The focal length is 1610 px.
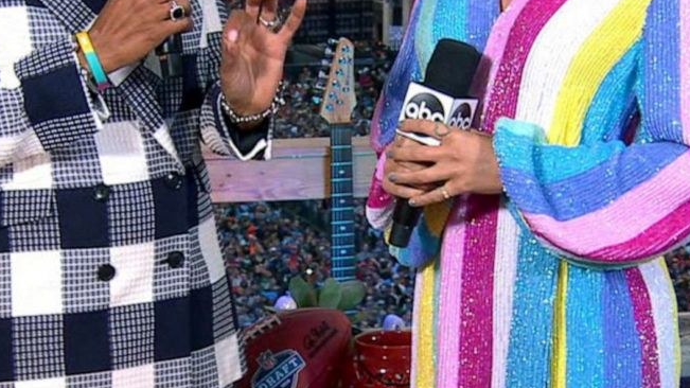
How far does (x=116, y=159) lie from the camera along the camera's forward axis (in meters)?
1.67

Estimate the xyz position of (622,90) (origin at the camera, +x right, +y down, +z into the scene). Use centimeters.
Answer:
(27, -10, 154)

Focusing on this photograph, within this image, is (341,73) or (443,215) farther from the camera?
(341,73)

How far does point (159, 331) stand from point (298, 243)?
12.2m

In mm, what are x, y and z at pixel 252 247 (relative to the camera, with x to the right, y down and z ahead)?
(-766, 442, 13411)

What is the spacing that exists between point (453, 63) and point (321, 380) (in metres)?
0.89

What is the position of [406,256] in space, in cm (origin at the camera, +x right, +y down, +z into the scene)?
(6, 6, 167)

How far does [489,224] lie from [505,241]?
0.02 metres

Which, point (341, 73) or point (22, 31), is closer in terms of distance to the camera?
point (22, 31)

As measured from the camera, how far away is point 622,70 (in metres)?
1.53

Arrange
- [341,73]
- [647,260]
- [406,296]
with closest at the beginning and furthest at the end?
[647,260] → [341,73] → [406,296]

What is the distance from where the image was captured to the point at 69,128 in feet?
5.26

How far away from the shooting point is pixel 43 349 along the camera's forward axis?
1646 millimetres

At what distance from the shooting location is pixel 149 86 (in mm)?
1721

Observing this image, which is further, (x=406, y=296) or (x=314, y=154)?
(x=406, y=296)

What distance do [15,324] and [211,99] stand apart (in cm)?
34

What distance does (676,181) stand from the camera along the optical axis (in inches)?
58.7

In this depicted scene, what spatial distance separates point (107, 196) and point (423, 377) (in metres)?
0.37

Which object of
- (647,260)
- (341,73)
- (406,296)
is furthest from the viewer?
(406,296)

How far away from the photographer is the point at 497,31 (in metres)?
1.57

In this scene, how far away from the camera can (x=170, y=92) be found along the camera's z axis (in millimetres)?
1761

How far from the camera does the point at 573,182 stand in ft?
4.91

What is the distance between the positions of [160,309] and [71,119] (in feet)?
0.76
